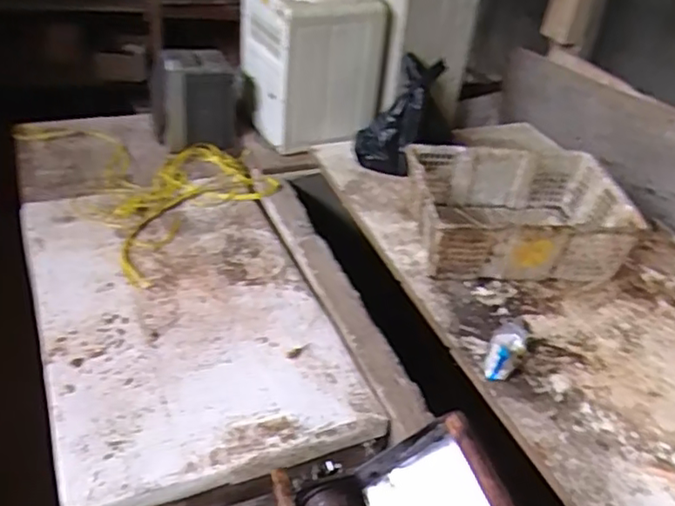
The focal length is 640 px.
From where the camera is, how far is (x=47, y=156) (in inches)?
65.77

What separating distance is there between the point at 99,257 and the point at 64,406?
0.42m

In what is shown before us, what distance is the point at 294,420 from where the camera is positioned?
1.11m

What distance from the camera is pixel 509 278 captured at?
1.42 metres

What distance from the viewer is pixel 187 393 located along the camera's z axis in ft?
3.70

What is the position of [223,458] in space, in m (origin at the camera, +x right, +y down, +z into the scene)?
(-0.184, 0.330, 1.033)

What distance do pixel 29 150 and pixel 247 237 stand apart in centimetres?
63.9

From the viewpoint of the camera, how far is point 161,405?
1.11 meters

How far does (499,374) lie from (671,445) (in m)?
0.31

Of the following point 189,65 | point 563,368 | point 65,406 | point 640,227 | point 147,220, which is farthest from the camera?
point 189,65

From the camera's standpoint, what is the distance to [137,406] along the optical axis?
1.10 meters

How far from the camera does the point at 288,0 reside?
1.66m

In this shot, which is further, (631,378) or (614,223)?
(614,223)

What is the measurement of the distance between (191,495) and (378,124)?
1079mm

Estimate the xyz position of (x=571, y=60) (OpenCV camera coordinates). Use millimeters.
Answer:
(726, -597, 1989)

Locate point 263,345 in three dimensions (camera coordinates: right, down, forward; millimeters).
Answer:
(-145, 180, 1252)

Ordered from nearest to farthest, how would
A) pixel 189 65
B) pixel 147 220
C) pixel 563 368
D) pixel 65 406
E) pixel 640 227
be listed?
pixel 65 406 → pixel 563 368 → pixel 640 227 → pixel 147 220 → pixel 189 65

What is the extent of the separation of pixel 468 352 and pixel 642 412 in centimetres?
32.4

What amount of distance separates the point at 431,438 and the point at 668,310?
3.048ft

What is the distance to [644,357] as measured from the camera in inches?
50.73

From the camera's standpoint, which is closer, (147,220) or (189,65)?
(147,220)

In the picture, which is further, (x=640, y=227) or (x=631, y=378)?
(x=640, y=227)

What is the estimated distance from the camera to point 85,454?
3.347 feet
